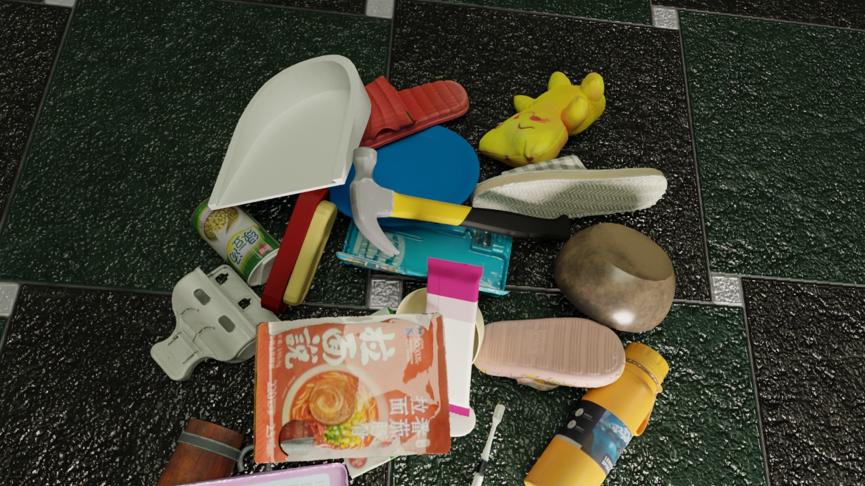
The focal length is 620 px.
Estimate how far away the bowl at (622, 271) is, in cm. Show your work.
Opposite edges: (553, 277), (675, 277)
Actual span ≈ 16.2 cm
Span in pixels = 675 - 553 = 122 px
Depth = focal length · actual span / span in pixels = 620 · 16.2 / 122 = 82.3 cm
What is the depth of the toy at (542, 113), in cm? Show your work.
Opposite edges: (498, 160), (594, 72)
Actual span ≈ 19.7 cm
Span in pixels = √((594 - 498)² + (160 - 72)²) = 130 px
Depth = focal length · actual span / span in pixels = 620 · 19.7 / 130 = 94.0 cm
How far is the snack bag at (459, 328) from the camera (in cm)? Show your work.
Opposite edges: (464, 263), (451, 412)
Actual span ≈ 18.1 cm
Span in pixels = √((464 - 451)² + (412 - 263)²) = 150 px
Depth = focal length · actual span / span in pixels = 620 · 18.1 / 150 = 74.8 cm
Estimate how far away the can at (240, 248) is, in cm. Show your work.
Opposite edges: (199, 204), (269, 275)
Actual span ≈ 13.2 cm
Span in pixels = √((269 - 199)² + (275 - 204)²) = 100 px
Depth = focal length · actual span / span in pixels = 620 · 13.2 / 100 = 81.8 cm
